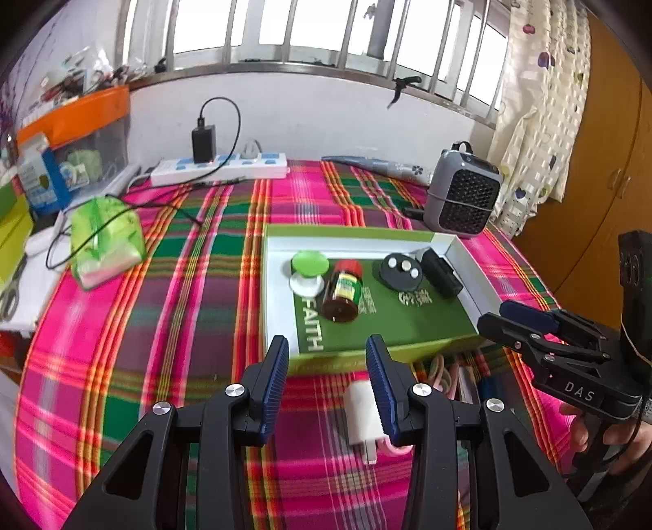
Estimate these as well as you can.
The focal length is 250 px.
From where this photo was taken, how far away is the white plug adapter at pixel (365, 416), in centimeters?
13.5 centimetres.
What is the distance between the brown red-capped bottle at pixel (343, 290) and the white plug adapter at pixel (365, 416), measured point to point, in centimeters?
10.0 centimetres.
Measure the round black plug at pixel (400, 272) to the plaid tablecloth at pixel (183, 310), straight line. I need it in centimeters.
21.5 centimetres.
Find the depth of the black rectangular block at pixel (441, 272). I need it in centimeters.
25.9 centimetres.
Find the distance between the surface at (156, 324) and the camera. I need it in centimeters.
18.5 centimetres.
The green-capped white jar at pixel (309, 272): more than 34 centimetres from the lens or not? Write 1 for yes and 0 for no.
0
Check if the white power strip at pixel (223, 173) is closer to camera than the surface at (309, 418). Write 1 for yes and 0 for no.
0
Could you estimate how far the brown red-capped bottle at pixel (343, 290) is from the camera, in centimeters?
20.2 centimetres.
